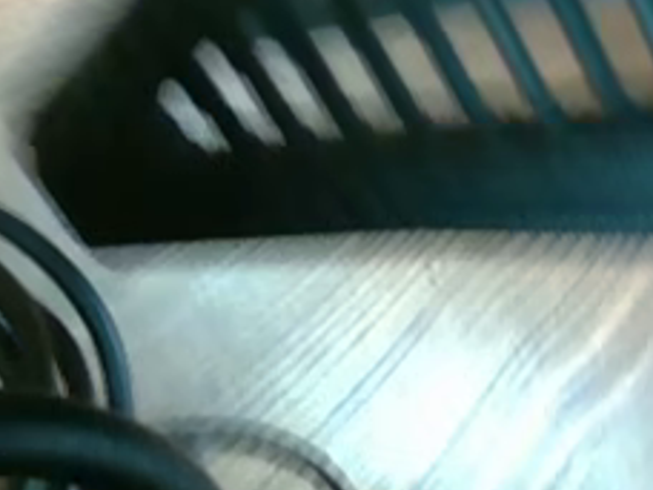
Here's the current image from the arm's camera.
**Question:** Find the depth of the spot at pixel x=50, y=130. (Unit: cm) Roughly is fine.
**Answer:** approximately 8 cm

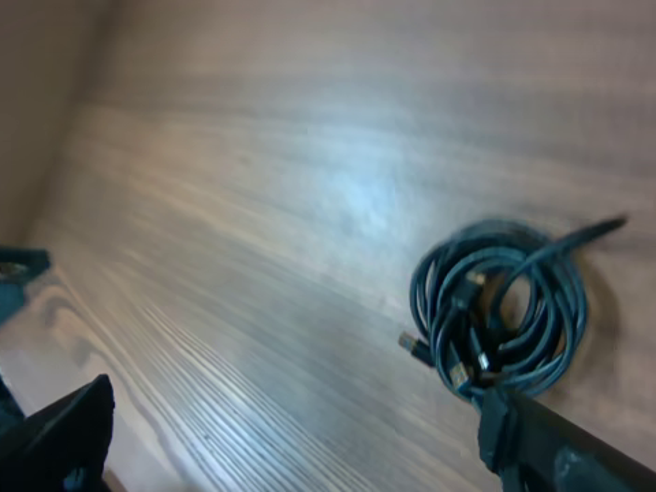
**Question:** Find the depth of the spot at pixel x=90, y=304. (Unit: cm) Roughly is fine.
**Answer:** approximately 63 cm

